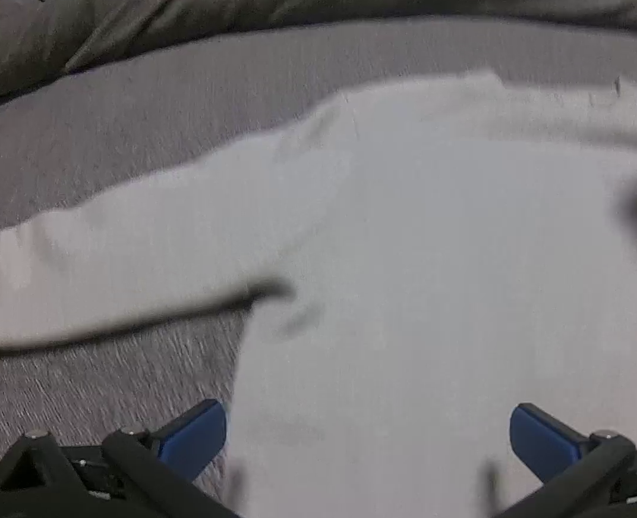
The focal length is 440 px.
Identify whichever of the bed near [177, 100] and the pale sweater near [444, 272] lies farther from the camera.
the bed
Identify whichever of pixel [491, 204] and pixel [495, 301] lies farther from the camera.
pixel [491, 204]
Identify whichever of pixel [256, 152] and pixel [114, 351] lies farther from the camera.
pixel [256, 152]
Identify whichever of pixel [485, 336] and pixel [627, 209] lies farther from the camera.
pixel [627, 209]
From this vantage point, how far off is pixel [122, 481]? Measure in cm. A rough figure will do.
about 8 cm
